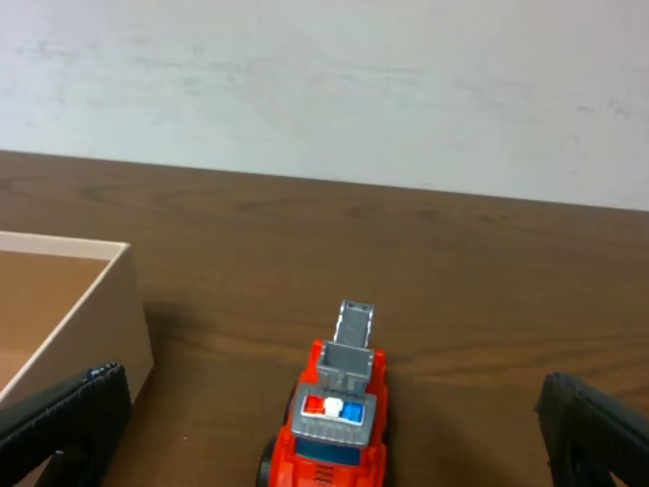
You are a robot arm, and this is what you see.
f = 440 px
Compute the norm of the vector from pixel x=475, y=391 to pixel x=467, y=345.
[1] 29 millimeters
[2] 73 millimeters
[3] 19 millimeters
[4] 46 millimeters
4
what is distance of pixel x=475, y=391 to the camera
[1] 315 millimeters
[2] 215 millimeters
1
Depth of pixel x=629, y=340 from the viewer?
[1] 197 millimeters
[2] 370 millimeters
2
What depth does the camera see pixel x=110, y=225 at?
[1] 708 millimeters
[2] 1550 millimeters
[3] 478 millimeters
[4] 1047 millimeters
3
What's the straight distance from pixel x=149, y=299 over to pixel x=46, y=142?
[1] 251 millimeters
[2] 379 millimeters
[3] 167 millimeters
2
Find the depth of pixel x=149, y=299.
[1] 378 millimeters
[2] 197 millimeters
1
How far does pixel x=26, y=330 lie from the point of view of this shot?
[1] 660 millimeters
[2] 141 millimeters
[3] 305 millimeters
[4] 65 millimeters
3
